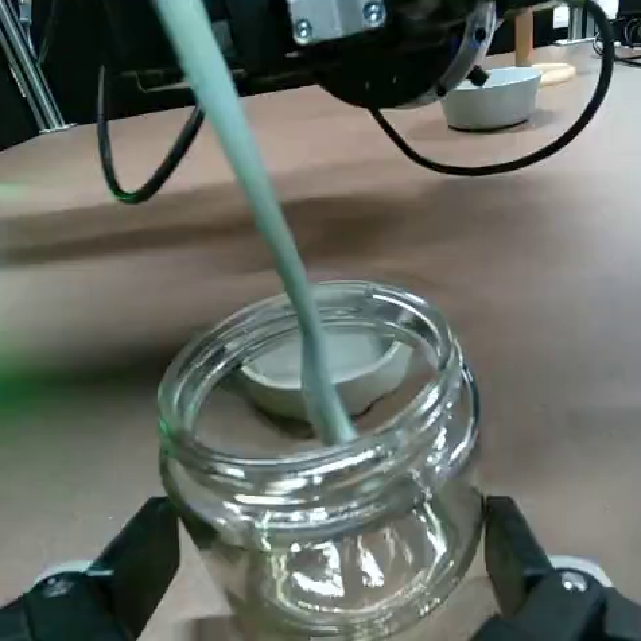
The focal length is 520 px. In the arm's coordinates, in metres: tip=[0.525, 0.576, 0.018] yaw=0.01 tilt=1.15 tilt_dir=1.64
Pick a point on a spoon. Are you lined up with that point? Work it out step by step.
Spoon: at (249, 170)
Where the gripper would land if lowered straight down: (344, 537)
Error right in the image ≈ -0.006 m
Error up in the image ≈ 0.020 m
Image right, in the arm's axes = (cos(yaw), sin(yaw)) = (cos(0.01), sin(0.01)) = (1.000, 0.010)
Image up, in the arm's axes = (-sin(yaw), cos(yaw)) = (-0.010, 1.000)
Move = error right · image right + error up · image up = -0.006 · (1.000, 0.010) + 0.020 · (-0.010, 1.000) = (-0.006, 0.020) m
Target = tip + move = (0.525, 0.576) + (-0.006, 0.020) = (0.519, 0.596) m
Length of the move = √((-0.006)² + 0.020²) = 0.021 m
Lined up (within 0.02 m)? 0.021 ≥ 0.02, so no
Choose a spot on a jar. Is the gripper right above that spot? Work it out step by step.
Jar: at (335, 548)
Where the gripper would land if lowered straight down: (344, 537)
Error right in the image ≈ 0.006 m
Error up in the image ≈ -0.031 m
Image right, in the arm's axes = (cos(yaw), sin(yaw)) = (cos(0.01), sin(0.01)) = (1.000, 0.010)
Image up, in the arm's axes = (-sin(yaw), cos(yaw)) = (-0.010, 1.000)
Move = error right · image right + error up · image up = 0.006 · (1.000, 0.010) + (-0.031) · (-0.010, 1.000) = (0.006, -0.031) m
Target = tip + move = (0.525, 0.576) + (0.006, -0.031) = (0.531, 0.545) m
Length of the move = √(0.006² + (-0.031)²) = 0.032 m
Lined up (within 0.02 m)? 0.032 ≥ 0.02, so no
